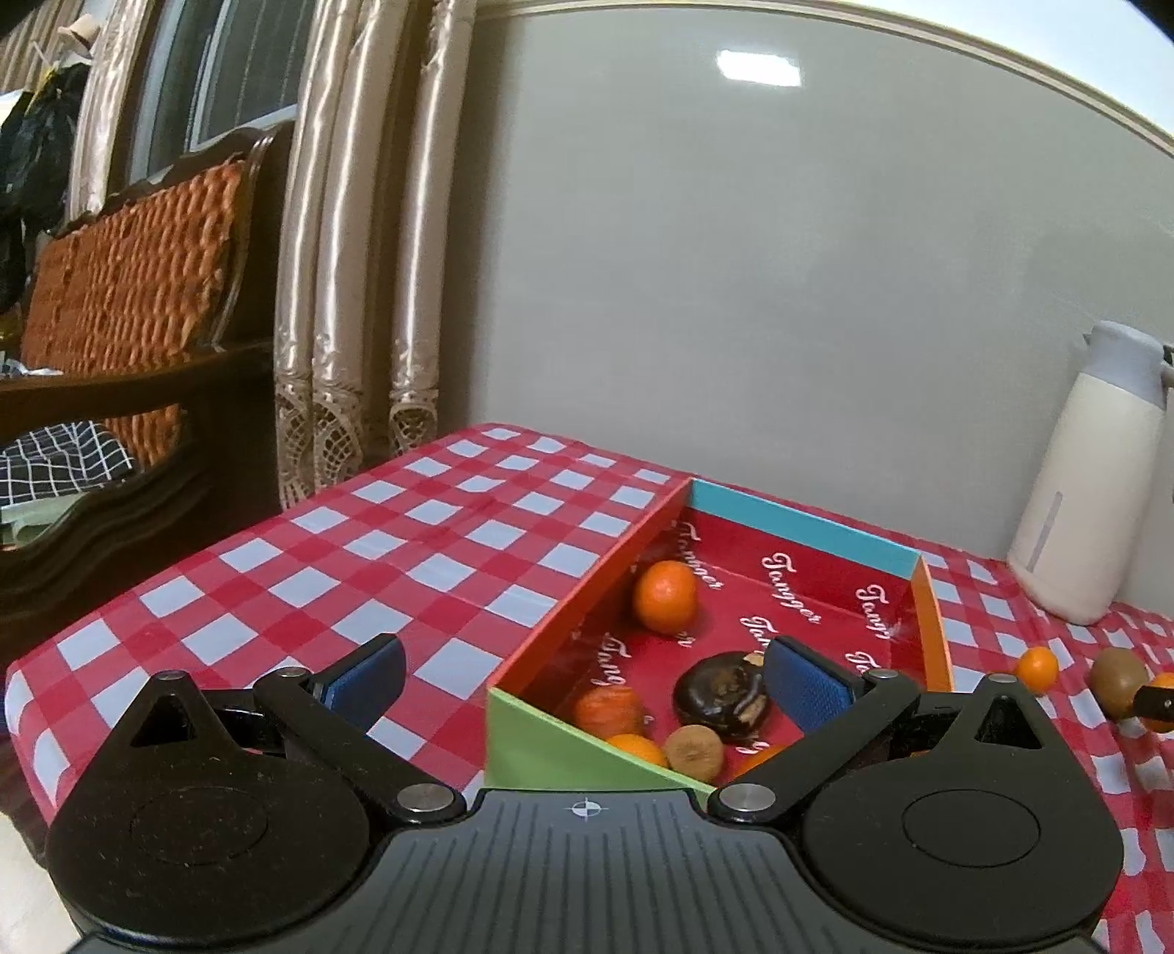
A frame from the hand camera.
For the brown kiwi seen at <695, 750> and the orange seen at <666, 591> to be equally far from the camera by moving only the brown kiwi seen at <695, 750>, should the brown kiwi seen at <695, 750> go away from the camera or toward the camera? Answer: away from the camera
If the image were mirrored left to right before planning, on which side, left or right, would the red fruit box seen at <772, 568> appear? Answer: left
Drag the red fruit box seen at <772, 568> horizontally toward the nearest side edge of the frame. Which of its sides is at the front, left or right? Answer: right
